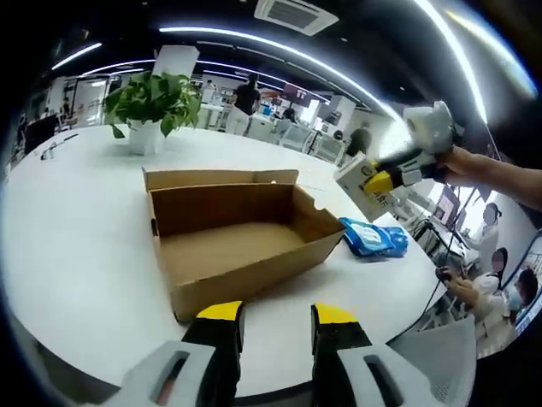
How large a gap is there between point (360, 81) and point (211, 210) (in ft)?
15.82

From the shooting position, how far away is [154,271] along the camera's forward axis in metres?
0.20

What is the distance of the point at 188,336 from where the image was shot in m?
0.06

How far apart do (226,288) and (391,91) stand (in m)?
4.84

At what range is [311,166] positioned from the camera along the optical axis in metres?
0.99

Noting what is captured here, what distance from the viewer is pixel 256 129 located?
2.84 m

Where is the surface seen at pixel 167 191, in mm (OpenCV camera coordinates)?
(-148, -21, 227)

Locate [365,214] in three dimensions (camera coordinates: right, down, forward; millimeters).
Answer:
(169, 16, 292)

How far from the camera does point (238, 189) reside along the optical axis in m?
0.31

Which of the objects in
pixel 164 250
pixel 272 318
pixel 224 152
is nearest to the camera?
pixel 272 318

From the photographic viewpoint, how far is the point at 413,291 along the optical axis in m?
0.33

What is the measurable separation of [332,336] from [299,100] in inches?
132.73

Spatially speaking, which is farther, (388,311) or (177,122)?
(177,122)

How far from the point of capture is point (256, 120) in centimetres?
275.8

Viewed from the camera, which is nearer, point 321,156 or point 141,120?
point 141,120

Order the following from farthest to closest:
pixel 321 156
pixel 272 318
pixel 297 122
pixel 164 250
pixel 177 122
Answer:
pixel 321 156, pixel 297 122, pixel 177 122, pixel 164 250, pixel 272 318

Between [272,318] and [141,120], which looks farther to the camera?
[141,120]

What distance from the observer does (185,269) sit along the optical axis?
0.739 feet

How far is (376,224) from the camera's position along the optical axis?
612 mm

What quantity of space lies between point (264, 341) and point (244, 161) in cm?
62.1

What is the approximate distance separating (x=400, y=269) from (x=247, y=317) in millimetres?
464

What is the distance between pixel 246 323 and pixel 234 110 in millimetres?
2782

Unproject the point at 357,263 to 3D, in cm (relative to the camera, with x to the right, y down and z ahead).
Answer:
(20.2, 13.7, 36.8)
